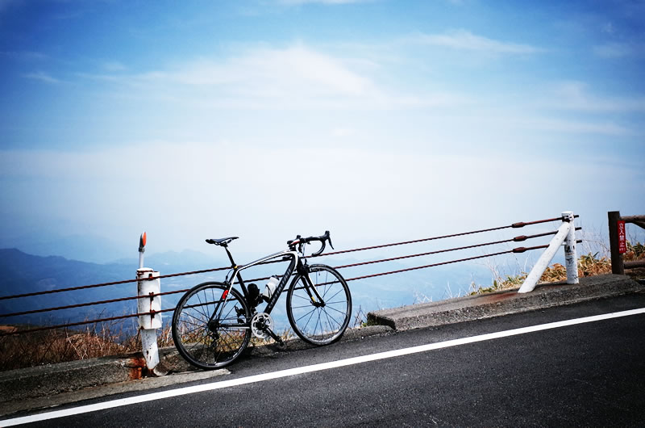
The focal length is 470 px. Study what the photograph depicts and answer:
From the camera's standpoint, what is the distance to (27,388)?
4.70 meters

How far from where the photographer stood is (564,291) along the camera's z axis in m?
6.68

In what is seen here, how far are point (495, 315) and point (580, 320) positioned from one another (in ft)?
3.30

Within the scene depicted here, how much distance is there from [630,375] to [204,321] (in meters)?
4.06

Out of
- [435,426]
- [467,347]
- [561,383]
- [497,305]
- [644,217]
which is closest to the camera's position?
[435,426]

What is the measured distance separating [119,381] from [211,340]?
1.04 meters

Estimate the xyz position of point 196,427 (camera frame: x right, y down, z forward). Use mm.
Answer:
(-966, 1633, 3623)

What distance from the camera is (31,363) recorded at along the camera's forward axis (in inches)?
224

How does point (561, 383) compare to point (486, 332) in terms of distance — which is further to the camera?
point (486, 332)

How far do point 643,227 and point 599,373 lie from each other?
5.00 metres

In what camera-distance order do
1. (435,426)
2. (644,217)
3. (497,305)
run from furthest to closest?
(644,217) → (497,305) → (435,426)

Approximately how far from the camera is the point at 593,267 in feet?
35.7

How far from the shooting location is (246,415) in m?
3.76

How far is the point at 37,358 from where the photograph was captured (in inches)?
235

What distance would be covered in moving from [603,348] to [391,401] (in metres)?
2.45

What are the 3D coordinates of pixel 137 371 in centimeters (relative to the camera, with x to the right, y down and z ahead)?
(-200, 170, 510)

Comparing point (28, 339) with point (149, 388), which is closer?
point (149, 388)

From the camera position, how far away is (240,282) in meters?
5.32

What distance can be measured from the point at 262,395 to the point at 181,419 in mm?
699

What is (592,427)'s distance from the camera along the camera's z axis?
3.21 m

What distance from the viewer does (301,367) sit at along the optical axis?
15.7 feet

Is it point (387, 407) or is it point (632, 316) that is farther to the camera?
point (632, 316)

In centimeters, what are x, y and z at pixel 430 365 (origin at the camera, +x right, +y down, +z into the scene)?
(104, 145, 455)
